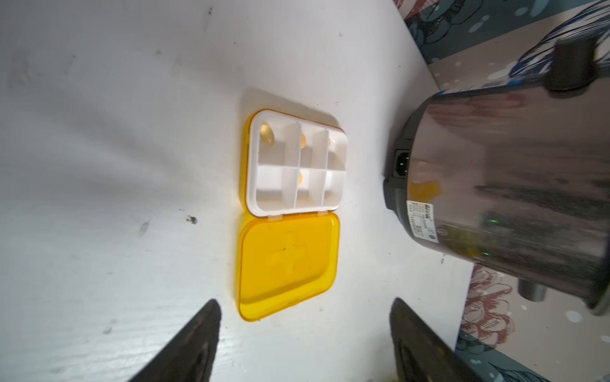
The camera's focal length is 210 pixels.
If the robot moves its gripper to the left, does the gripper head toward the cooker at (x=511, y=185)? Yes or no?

No.

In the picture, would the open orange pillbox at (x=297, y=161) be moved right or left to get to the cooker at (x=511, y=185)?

right

